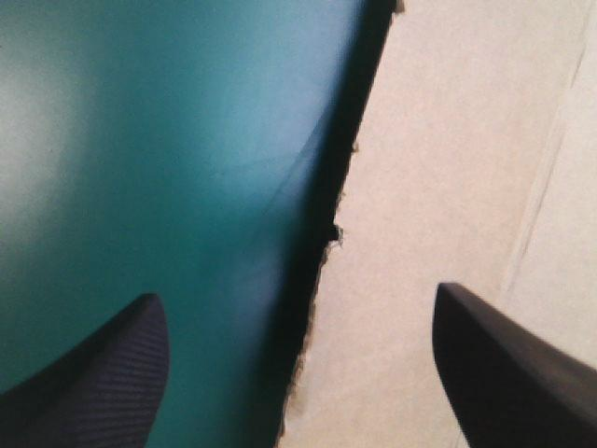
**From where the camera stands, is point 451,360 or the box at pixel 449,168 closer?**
Point 451,360

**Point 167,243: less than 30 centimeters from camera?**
Yes

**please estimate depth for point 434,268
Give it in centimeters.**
19.8 centimeters

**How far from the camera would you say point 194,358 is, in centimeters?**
18.5 centimeters

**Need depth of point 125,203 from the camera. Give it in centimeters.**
17.3 centimeters

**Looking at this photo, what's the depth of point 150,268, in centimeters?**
17.8 centimeters

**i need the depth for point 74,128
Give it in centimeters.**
16.6 centimeters

